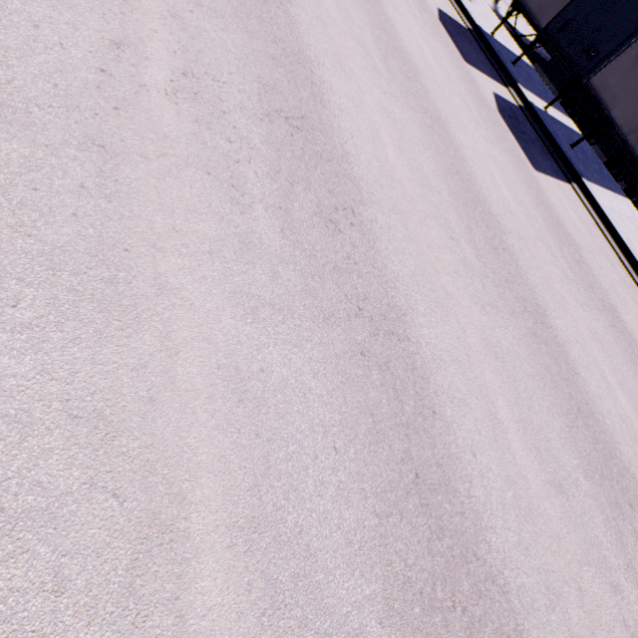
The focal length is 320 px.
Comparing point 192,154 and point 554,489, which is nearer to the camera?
point 192,154

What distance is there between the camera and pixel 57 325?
7.28 ft

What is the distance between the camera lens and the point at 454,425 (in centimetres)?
364

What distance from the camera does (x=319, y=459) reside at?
272cm

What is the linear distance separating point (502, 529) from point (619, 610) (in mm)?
1929

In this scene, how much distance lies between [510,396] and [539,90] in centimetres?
1759

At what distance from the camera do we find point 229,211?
3.38 metres

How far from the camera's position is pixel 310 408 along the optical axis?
9.43ft

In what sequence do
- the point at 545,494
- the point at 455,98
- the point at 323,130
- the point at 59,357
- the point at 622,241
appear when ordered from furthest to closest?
the point at 622,241 > the point at 455,98 > the point at 323,130 > the point at 545,494 > the point at 59,357

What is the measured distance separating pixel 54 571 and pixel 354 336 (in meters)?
2.79

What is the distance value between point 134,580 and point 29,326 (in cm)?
174

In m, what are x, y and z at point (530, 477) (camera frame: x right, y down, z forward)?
(2.58, 1.93, 3.89)

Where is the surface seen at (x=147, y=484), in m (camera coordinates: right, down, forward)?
(-1.13, 1.09, 2.09)

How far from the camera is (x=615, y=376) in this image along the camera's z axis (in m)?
6.29

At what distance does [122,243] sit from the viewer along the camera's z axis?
268 cm

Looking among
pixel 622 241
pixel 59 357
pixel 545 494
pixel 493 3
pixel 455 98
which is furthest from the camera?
pixel 493 3

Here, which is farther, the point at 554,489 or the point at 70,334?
the point at 554,489

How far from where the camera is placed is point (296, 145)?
4438 mm

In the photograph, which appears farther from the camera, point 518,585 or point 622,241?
point 622,241

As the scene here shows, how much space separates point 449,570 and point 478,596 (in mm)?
388

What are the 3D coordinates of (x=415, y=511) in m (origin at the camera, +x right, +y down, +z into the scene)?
(0.89, 1.78, 2.94)

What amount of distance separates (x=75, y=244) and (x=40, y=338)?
31.4 inches

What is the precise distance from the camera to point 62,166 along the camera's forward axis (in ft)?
8.89
